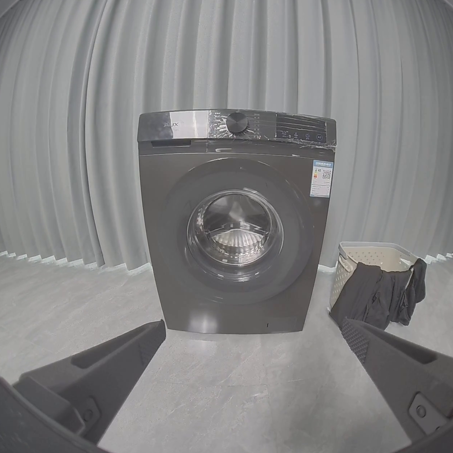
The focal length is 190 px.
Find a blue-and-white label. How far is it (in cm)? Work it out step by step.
Pixel: (321, 179)
Edges: (319, 197), (323, 161)
Size in pixels = √((323 - 319)² + (197 - 161)²) = 36 px
Physical size ≈ 11.0 cm
Distance from the camera = focal length · physical size / size in pixels = 190 · 11.0 / 36 = 58.1 cm
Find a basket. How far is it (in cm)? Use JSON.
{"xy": [391, 256], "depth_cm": 87.8}
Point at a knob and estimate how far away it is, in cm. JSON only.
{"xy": [236, 122], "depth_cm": 46.7}
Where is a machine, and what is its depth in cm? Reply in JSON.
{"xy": [236, 187], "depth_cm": 51.6}
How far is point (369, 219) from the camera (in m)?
1.235
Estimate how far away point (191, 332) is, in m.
0.744
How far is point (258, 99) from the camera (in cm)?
91.6
